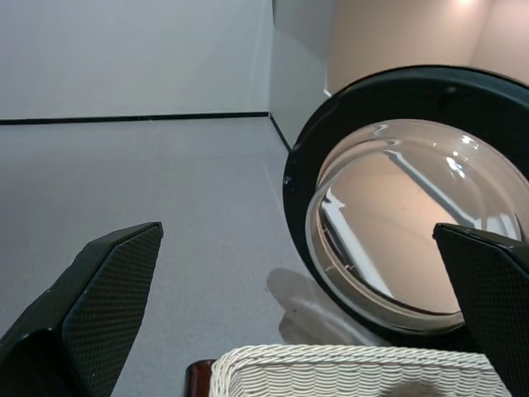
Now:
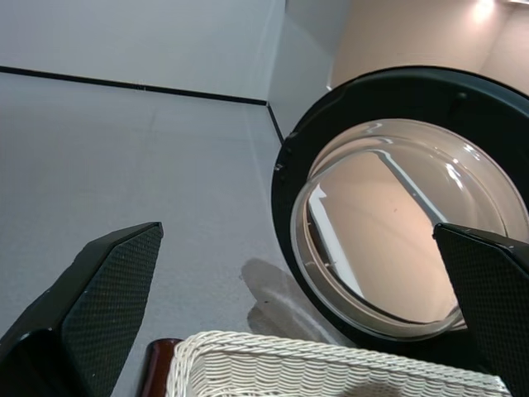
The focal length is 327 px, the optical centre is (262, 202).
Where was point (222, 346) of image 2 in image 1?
[256, 360]
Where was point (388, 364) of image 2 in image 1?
[418, 358]
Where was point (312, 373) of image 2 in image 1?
[345, 376]
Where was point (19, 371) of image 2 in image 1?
on the gripper
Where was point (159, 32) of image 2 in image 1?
[156, 63]
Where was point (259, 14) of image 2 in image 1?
[249, 30]
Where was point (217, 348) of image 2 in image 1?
[251, 362]
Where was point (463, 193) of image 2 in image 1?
[468, 184]
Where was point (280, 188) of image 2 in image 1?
[292, 199]
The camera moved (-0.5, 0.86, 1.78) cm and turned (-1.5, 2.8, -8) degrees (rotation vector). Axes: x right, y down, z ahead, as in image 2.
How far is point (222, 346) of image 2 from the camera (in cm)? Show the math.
Same point in image 1: (256, 360)
Lens distortion: small
With the camera's turn undone = (256, 360) rotated by (1.5, -2.8, 8) degrees = (219, 347)
Disparity in x = 219 − 222 = -3 px, too small to triangulate
Depth ≈ 29.1 cm
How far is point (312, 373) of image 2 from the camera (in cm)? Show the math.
Same point in image 1: (345, 376)
Lens distortion: small
With the camera's turn undone = (345, 376) rotated by (1.5, -2.8, 8) degrees = (303, 372)
Disparity in x = 303 − 312 = -9 px, too small to triangulate
Depth ≈ 30.7 cm
